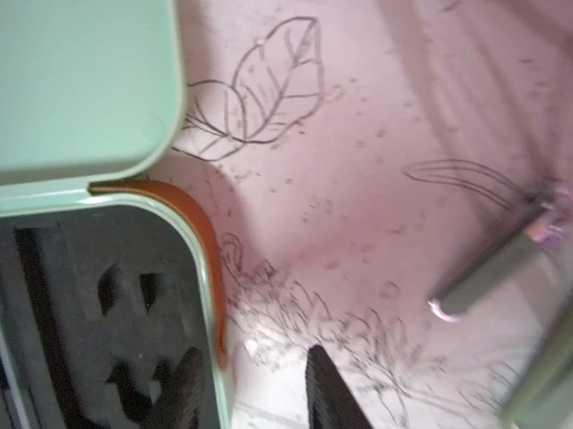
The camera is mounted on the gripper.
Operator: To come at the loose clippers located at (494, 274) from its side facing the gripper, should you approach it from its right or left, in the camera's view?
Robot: Left.
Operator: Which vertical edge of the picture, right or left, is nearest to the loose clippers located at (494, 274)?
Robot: Right.
